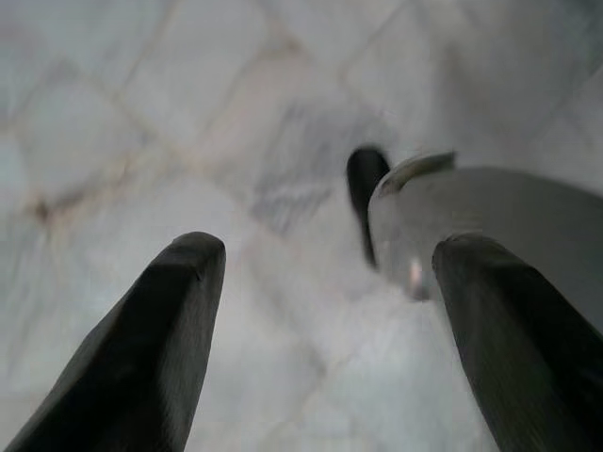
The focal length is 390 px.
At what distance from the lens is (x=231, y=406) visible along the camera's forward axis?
2.121 ft

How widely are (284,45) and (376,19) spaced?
14.4 cm

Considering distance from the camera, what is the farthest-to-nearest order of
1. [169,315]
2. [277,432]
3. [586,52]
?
[277,432], [586,52], [169,315]

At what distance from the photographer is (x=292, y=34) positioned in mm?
573

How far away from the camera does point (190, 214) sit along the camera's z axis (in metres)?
0.612

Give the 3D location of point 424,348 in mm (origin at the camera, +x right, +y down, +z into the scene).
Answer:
(198, 207, 618)

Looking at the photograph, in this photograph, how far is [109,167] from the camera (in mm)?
609

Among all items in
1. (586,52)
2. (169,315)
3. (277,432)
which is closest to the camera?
(169,315)

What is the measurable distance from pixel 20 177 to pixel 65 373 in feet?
2.344

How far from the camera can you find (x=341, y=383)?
2.073 feet

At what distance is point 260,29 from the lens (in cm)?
57.4

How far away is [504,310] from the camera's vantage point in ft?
0.224

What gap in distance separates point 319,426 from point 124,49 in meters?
0.693

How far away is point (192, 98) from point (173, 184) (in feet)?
0.453

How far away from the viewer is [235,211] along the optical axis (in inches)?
23.93

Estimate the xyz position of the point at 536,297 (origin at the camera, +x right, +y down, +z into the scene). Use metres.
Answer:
(0.042, 0.013, 0.067)

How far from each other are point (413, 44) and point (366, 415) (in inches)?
23.76

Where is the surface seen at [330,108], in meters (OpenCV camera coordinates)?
(0.040, -0.177, 0.584)

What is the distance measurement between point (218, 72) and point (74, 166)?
0.280 metres

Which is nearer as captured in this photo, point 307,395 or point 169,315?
point 169,315

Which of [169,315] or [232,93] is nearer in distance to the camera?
[169,315]

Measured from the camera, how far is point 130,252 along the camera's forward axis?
2.046ft

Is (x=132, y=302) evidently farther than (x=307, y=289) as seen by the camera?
No
